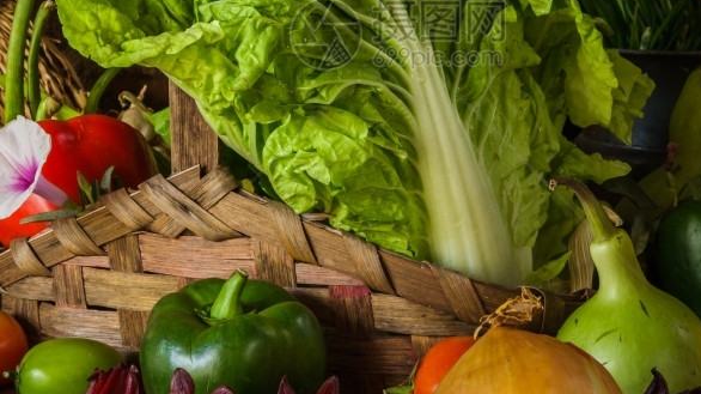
Measured in 3D, the distance from the green bell pepper at (235, 347) to the green gourd at (637, 316) is 18.2 cm.
Looking at the dark metal pot at (669, 82) and the green leafy cabbage at (371, 32), the camera sits closer to the green leafy cabbage.
The image puts the green bell pepper at (235, 347) at a depth of 76.1 cm.
The green gourd at (637, 316) has a depth from the camera of 78.7 cm.
